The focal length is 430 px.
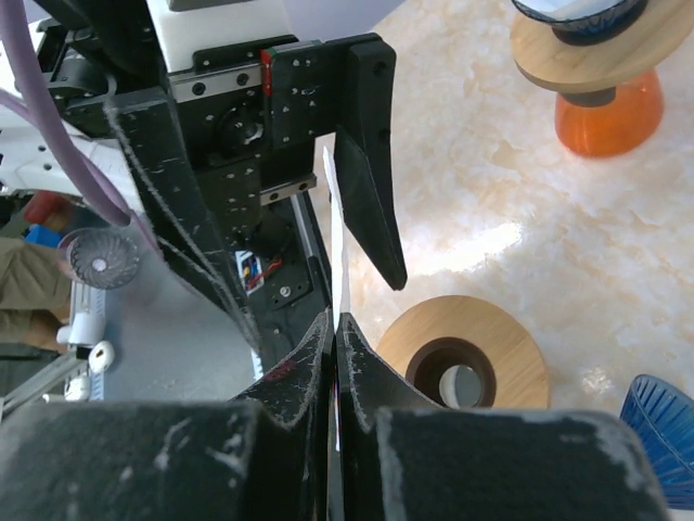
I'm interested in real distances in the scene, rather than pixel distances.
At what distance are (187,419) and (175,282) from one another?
28.77 inches

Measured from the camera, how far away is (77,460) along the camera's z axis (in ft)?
0.101

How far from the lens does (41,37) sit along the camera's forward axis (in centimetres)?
29.5

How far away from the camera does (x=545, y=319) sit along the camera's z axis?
38.8cm

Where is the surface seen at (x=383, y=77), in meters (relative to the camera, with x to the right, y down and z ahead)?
(0.017, -0.088, 0.201)

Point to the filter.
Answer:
(341, 239)

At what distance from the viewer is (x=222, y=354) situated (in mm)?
597

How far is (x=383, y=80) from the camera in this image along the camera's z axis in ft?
0.662

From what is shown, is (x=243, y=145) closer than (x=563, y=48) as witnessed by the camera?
Yes

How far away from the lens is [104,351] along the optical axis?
72.5 centimetres

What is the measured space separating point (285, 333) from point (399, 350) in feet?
0.886

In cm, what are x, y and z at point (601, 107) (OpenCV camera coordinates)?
(21.2, -13.0, 35.0)

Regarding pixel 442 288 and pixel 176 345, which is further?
pixel 176 345

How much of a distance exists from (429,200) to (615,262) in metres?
0.200

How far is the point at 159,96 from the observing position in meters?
0.159

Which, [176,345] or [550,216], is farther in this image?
[176,345]

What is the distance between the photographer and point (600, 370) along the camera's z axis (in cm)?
35.2

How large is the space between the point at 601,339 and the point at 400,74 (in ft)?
1.367
